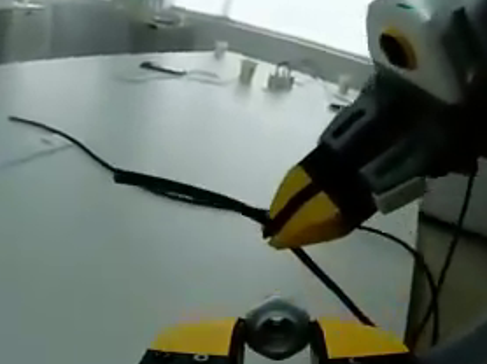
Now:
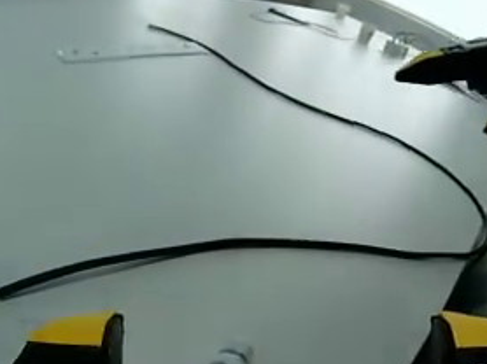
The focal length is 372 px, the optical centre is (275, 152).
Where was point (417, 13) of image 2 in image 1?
[299, 34]
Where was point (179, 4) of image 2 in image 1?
[45, 80]
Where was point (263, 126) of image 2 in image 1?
[139, 238]
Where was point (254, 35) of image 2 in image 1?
[126, 103]
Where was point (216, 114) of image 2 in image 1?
[83, 235]
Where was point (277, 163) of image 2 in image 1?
[161, 289]
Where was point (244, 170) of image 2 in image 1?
[123, 312]
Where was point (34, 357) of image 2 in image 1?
on the gripper
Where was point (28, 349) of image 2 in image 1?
on the gripper
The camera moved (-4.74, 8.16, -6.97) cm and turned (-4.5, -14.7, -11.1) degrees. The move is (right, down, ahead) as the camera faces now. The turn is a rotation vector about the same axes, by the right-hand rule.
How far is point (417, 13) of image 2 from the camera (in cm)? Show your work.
In image 1: (299, 34)
Lens distortion: too large to triangulate
Depth by eye ≈ 241.8 cm
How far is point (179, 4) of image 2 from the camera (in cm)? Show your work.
In image 1: (45, 80)
Lens distortion: too large to triangulate
Depth by eye ≈ 105.0 cm
